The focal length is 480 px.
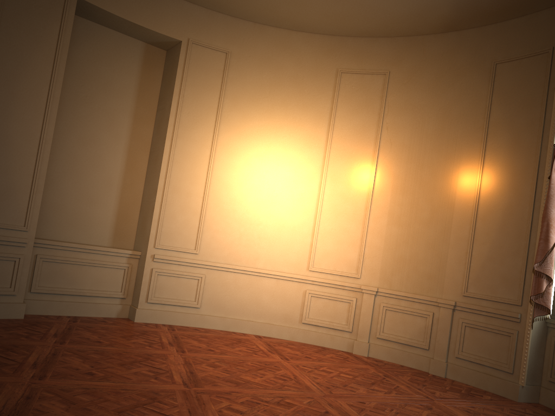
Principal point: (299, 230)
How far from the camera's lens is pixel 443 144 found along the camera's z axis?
6.01m

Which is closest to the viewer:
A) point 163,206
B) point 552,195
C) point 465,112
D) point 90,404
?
point 90,404

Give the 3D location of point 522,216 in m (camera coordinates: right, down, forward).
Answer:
(2.41, -0.14, 5.20)

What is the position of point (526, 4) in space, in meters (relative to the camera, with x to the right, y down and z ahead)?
(2.51, -2.50, 5.32)

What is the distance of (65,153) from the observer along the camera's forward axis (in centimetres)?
605

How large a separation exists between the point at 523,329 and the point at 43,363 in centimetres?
452

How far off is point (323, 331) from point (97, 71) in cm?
451

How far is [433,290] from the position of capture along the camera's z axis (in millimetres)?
5835

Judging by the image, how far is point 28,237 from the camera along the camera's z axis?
211 inches

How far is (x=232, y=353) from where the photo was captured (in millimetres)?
5179

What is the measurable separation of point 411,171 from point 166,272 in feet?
11.3

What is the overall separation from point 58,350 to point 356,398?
2.66m

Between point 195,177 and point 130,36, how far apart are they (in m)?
2.09

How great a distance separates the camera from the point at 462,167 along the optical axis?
19.1ft

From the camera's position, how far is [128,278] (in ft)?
20.7

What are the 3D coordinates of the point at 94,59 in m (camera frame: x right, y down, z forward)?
(-2.65, -2.21, 6.20)

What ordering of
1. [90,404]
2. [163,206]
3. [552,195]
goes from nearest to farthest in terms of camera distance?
[90,404] < [552,195] < [163,206]

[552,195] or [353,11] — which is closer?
[552,195]

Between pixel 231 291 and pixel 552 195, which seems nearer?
pixel 552 195

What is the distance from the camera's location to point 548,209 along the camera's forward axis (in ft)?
15.9

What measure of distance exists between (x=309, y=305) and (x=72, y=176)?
11.4 ft

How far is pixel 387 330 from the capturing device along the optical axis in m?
6.10

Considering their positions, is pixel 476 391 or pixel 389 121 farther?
pixel 389 121
